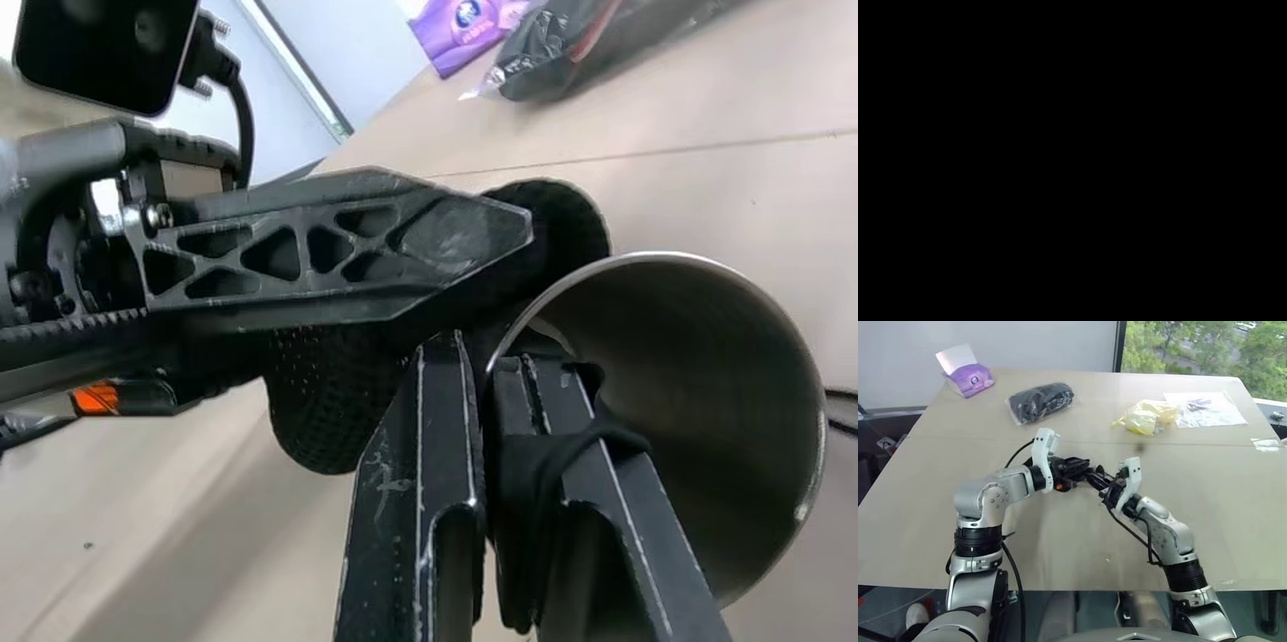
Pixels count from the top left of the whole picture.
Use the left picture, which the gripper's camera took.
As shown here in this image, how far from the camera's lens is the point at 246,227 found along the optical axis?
100 millimetres

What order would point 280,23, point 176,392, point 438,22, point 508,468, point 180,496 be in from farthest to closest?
point 280,23, point 438,22, point 180,496, point 176,392, point 508,468

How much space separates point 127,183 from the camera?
0.111 meters

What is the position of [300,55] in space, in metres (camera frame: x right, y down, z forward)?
(-0.214, -0.464, 0.916)

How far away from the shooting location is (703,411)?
0.106 meters

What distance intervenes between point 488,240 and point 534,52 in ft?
0.904

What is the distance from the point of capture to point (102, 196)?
112mm

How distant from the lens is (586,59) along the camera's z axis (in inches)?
12.05

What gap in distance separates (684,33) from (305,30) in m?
0.738

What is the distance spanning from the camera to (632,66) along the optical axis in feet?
1.059

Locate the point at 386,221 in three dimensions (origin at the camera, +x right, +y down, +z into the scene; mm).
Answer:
(-6, -17, 90)

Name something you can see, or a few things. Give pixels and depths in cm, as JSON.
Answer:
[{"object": "metal cup", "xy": [697, 402], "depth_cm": 10.8}, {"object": "pouch", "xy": [330, 395], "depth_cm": 11.3}]

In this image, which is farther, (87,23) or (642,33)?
(642,33)

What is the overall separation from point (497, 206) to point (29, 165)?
0.098 meters

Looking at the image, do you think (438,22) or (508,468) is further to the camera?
(438,22)

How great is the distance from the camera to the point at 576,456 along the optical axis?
6.1cm

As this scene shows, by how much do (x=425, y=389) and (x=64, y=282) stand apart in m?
0.086

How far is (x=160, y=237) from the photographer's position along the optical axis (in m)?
0.104
